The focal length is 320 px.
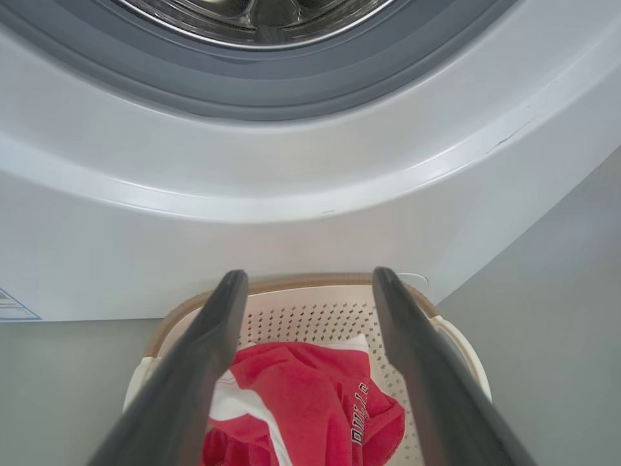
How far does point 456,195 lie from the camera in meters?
0.260

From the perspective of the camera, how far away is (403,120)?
8.47 inches

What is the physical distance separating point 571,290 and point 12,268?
31.86 inches

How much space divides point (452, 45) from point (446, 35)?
10mm

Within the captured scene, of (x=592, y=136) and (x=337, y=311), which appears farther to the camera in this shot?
(x=337, y=311)

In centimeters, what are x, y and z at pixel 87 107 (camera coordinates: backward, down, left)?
(-18.1, -7.4, 13.2)

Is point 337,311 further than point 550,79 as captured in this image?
Yes

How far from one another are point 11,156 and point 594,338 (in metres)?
0.779

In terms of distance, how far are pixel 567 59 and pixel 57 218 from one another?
1.176ft

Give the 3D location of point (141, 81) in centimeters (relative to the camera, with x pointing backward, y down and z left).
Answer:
(-18.3, -9.0, 10.0)

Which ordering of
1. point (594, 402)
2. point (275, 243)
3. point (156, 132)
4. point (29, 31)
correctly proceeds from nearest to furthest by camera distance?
point (29, 31) < point (156, 132) < point (275, 243) < point (594, 402)

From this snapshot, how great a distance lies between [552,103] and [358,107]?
0.413 ft

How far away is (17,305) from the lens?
1.074 ft

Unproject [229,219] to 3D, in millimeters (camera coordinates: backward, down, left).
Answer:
(-259, -11, 66)

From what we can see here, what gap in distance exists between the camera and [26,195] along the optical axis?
20.7 centimetres

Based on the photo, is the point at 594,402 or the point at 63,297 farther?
the point at 594,402

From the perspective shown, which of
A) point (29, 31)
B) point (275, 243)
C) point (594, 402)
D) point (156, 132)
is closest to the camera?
point (29, 31)

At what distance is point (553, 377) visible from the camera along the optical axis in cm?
46.6

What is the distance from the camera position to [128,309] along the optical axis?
362mm

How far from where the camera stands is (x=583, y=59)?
18.0cm

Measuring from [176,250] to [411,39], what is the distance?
23.8 cm

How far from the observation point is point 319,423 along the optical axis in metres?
0.224

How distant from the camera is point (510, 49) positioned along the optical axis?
18.1cm
